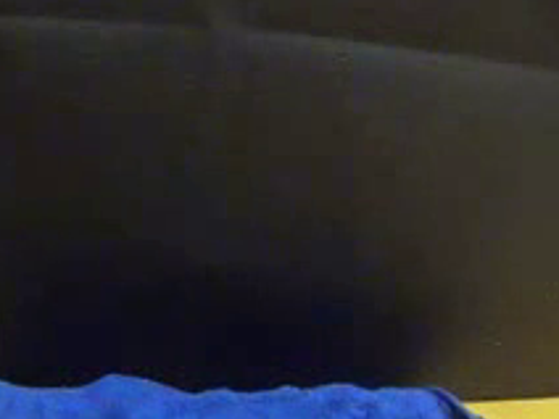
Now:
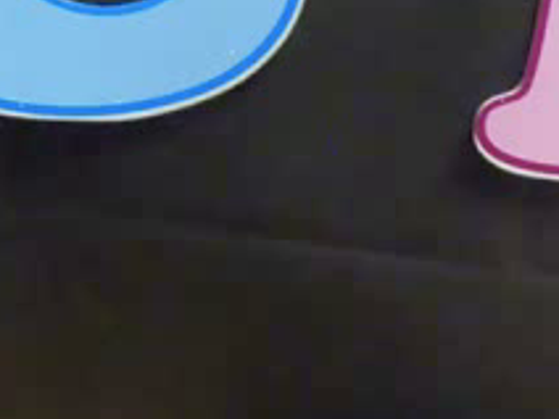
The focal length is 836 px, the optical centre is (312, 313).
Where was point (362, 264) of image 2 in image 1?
[29, 45]
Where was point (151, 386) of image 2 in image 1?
out of view
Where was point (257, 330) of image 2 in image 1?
out of view
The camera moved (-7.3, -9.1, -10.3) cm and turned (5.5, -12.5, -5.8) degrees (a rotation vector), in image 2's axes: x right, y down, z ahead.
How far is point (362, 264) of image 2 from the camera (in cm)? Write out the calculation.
In image 1: (29, 45)
Lens distortion: too large to triangulate
Depth ≈ 52.7 cm
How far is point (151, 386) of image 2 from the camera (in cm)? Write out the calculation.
In image 1: out of view, so can't triangulate
Depth ≈ 57.4 cm
